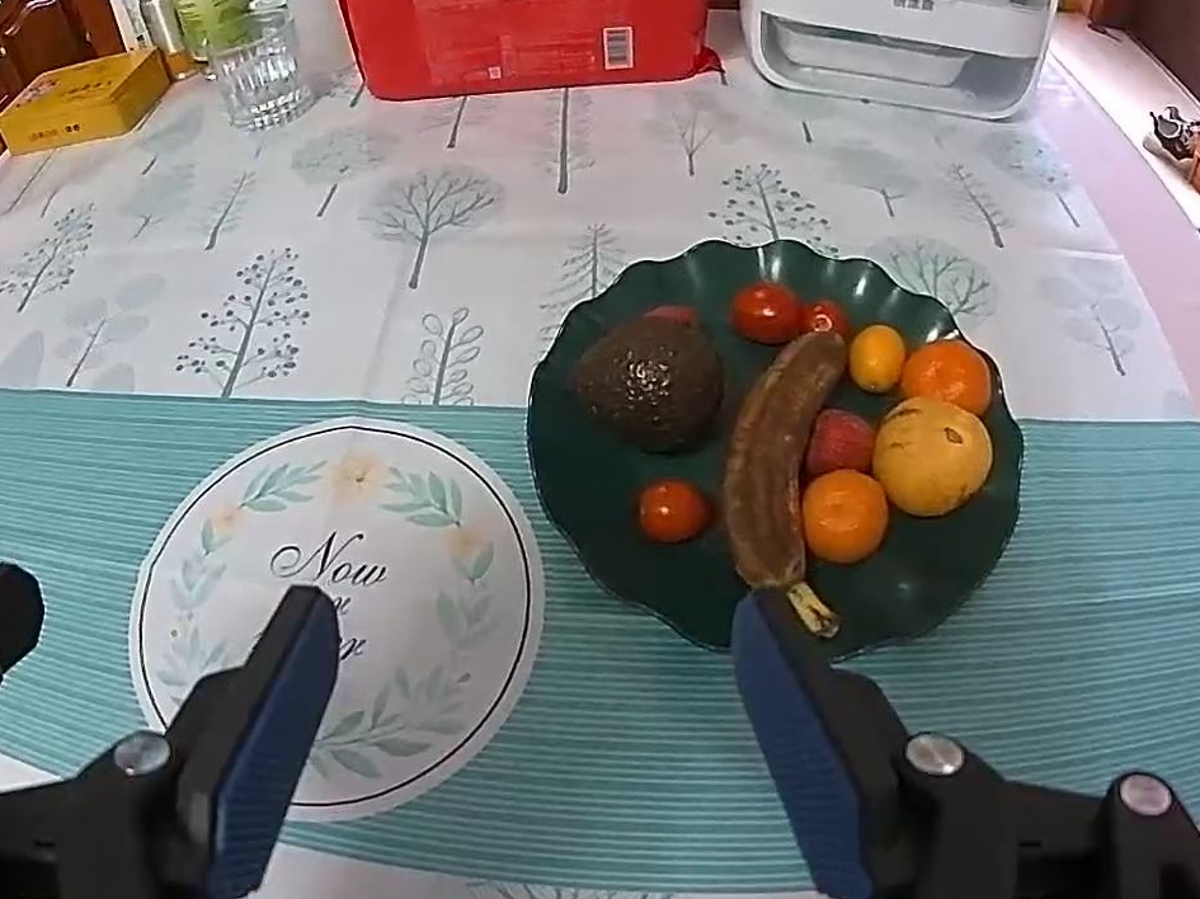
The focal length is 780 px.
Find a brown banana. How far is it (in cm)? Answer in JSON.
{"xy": [775, 419], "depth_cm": 32.7}
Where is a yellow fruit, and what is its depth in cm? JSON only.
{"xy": [930, 460], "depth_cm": 29.8}
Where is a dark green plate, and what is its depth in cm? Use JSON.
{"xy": [923, 574], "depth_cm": 29.3}
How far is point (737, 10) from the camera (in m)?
0.682
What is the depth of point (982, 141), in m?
0.520
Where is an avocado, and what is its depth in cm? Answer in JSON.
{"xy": [648, 379], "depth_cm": 33.3}
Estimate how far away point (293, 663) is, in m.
0.099
